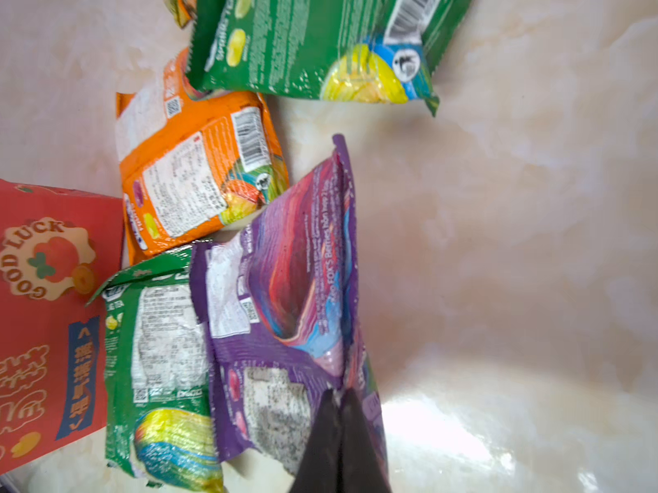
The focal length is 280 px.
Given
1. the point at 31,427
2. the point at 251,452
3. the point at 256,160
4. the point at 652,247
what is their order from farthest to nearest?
the point at 31,427 → the point at 251,452 → the point at 256,160 → the point at 652,247

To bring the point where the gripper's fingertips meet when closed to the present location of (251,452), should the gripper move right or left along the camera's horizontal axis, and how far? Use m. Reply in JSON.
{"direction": "left", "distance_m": 0.055}

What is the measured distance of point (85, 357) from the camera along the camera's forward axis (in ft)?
0.788

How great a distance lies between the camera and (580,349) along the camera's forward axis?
11.1 centimetres

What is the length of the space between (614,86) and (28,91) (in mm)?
585

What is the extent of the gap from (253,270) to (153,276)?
0.350ft

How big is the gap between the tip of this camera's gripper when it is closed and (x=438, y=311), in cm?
7.0

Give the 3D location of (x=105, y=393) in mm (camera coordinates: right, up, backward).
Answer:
(-208, -129, -263)

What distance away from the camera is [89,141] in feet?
0.977

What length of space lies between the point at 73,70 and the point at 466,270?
0.441 metres

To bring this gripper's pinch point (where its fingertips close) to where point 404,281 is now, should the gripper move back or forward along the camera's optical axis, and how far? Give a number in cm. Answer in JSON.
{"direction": "forward", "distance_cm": 4.9}

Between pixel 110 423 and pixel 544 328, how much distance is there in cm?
27.2

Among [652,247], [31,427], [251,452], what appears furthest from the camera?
[31,427]

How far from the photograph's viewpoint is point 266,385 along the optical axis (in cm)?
13.4

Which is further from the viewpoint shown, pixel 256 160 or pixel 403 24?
pixel 256 160

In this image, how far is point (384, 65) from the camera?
0.118 meters

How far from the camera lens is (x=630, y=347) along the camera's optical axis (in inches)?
4.11

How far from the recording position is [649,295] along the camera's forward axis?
102 mm

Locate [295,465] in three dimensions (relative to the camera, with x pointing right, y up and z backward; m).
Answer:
(-0.014, -0.089, -0.120)

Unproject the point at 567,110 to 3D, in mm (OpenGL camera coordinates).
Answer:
(102, 55, -115)

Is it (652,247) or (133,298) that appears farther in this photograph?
(133,298)

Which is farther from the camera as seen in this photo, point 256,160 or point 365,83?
point 256,160

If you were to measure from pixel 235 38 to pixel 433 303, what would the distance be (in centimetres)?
17.2

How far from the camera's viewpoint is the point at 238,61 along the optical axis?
155 millimetres

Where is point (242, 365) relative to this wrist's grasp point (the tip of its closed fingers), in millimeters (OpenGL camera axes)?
(-47, -8, -53)

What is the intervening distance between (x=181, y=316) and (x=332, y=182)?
0.472ft

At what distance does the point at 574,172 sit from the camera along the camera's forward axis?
0.372ft
